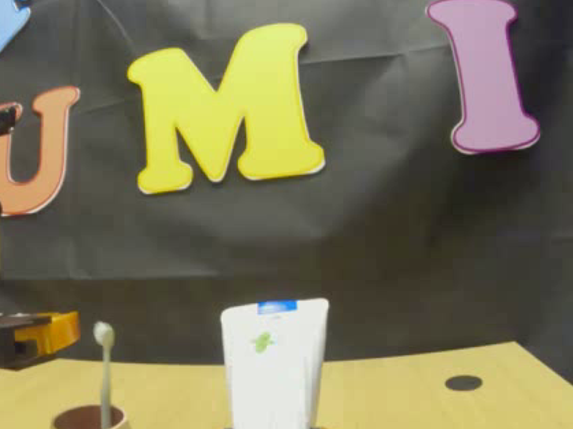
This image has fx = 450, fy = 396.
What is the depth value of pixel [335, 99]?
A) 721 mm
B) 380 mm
A
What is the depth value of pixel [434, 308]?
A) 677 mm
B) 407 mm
A
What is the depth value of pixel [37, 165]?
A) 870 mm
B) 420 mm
A
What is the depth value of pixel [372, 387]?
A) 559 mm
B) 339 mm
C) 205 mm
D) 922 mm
A
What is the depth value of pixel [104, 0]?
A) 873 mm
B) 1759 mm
A
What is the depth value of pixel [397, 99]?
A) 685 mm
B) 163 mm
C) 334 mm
A
